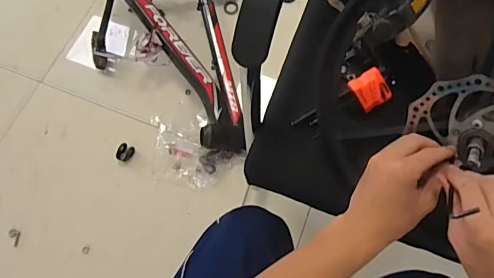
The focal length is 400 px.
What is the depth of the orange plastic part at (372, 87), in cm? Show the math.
Edges: (360, 73), (379, 106)
Physical span ≈ 5.8 cm
Span in the image = √((379 - 360)² + (106 - 73)²) = 38 px
Depth = focal length × physical span / span in the image = 400 × 5.8 / 38 = 61.1 cm
